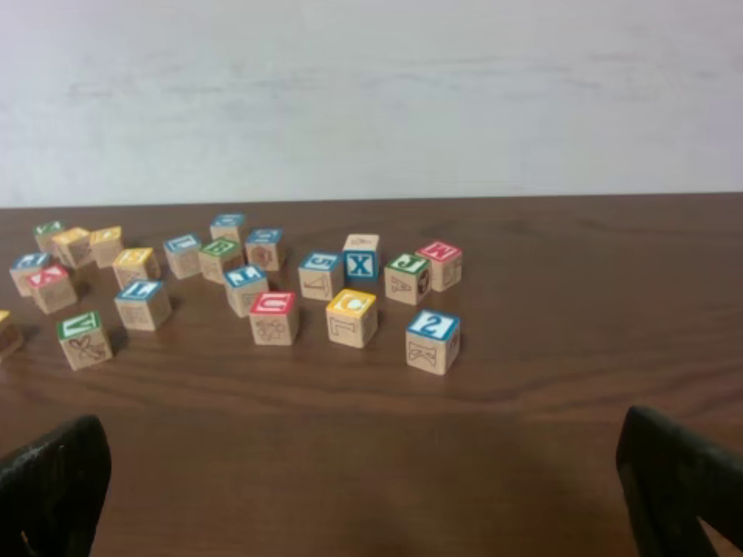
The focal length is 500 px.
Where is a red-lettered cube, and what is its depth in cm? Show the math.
Position in the image: (274, 316)
Edge pixels: (273, 293), (273, 344)
Apparent size = 344 - 293 = 51 px
Actual size: about 3.9 cm
Depth = focal length * actual size / apparent size = 500 * 3.9 / 51 = 38.2 cm
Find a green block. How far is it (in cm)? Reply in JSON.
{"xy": [82, 324], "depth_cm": 37.7}
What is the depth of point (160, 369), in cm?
37.4
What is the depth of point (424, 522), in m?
0.26
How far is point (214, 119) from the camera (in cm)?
59.4
